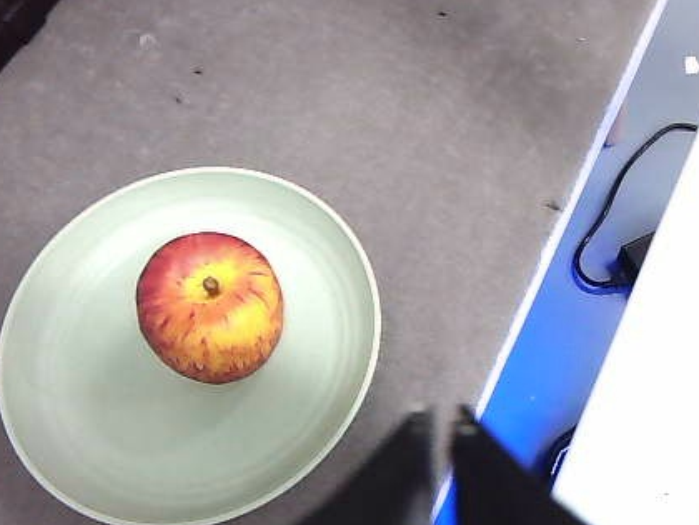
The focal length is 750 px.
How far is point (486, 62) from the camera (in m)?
0.487
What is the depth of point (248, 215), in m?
0.440
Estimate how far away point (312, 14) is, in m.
0.505
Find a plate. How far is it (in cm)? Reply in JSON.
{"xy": [142, 447], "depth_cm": 39.5}
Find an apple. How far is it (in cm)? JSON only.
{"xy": [208, 292], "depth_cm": 37.2}
